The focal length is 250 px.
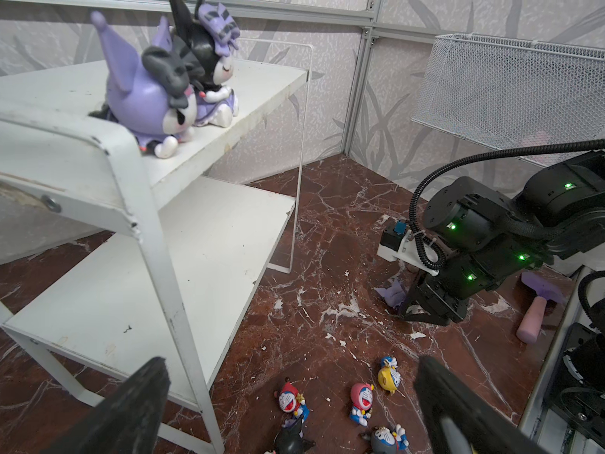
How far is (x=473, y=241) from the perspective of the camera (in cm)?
30.4

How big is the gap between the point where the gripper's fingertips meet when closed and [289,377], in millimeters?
316

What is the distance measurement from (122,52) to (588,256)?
903mm

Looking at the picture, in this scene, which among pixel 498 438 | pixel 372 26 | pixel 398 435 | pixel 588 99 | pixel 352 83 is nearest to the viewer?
pixel 498 438

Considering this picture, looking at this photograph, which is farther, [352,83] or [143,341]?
[352,83]

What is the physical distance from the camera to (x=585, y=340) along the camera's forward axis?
18.22 inches

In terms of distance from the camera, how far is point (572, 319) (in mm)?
503

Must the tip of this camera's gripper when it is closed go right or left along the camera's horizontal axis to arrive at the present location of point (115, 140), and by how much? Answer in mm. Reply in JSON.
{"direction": "left", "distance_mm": 52}

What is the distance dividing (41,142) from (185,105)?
0.078 meters

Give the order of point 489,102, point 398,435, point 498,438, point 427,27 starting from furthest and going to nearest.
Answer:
point 427,27, point 489,102, point 398,435, point 498,438

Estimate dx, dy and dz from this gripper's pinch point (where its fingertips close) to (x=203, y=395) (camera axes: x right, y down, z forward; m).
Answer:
(-0.070, 0.068, 0.095)

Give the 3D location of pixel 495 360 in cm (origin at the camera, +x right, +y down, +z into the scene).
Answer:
(31.1, 20.1, 42.6)

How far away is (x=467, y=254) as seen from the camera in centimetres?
33.5

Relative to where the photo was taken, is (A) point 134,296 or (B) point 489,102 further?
(B) point 489,102

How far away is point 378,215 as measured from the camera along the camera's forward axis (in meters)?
0.692

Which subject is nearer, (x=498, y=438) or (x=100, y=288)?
(x=498, y=438)

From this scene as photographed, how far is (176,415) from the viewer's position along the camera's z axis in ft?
1.052

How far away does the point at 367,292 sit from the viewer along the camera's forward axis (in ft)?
1.639

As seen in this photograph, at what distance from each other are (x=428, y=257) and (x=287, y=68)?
303 millimetres

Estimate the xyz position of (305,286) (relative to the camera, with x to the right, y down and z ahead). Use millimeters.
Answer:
(5, 108, 493)

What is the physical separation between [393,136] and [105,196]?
90.8 centimetres

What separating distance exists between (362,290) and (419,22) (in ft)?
2.289

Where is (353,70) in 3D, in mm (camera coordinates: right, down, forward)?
(168, -489, 857)

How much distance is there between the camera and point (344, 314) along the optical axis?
0.458m

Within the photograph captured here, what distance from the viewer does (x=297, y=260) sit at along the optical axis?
21.36 inches

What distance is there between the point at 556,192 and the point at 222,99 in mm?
334

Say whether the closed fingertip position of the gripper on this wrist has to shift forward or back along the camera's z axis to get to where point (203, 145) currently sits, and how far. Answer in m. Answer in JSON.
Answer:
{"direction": "forward", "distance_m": 0.034}
